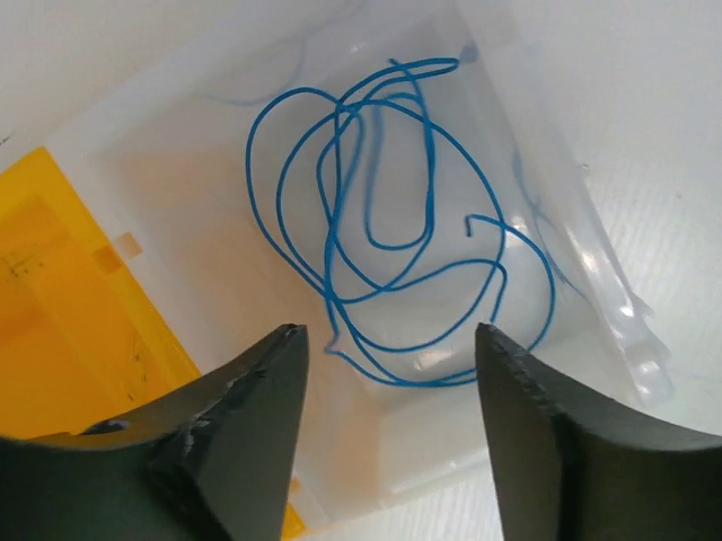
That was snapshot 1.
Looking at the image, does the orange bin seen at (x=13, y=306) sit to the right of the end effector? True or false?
false

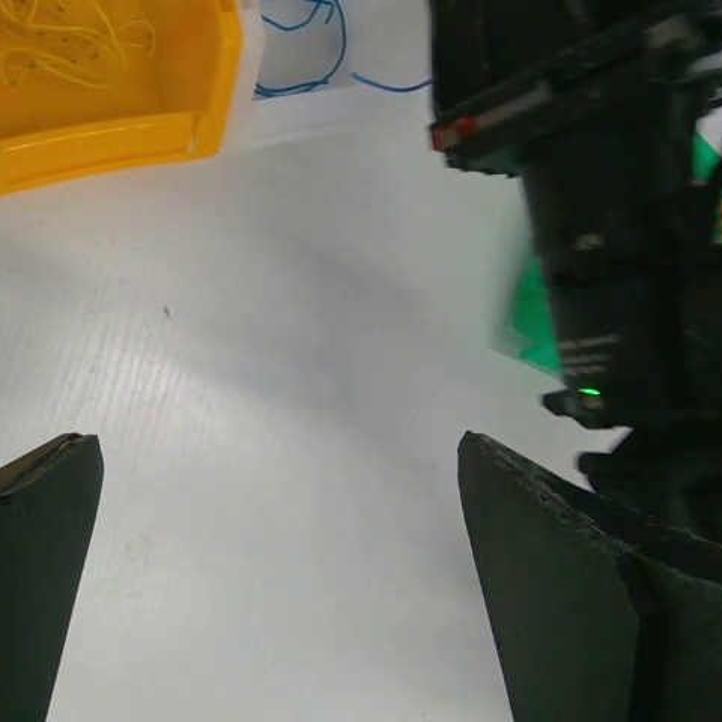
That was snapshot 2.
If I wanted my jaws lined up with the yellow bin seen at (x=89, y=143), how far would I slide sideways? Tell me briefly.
Roughly 8.6 cm left for the yellow bin seen at (x=89, y=143).

